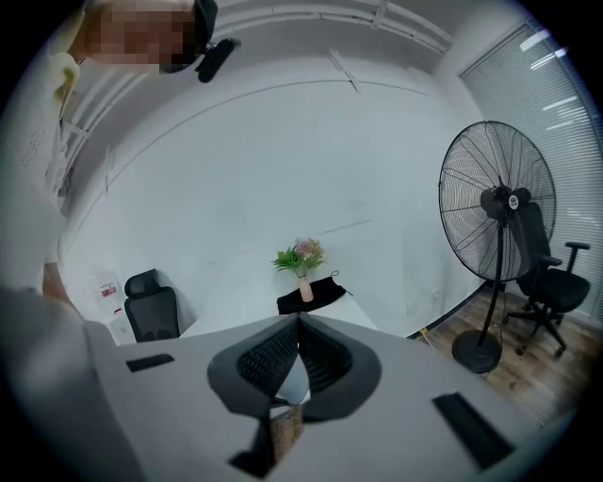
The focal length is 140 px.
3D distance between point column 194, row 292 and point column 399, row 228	1358 mm
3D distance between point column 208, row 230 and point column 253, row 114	772 mm
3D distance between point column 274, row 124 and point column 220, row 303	1138 mm
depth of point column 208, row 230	737 mm
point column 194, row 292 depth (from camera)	767 mm
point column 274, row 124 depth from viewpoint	696 mm
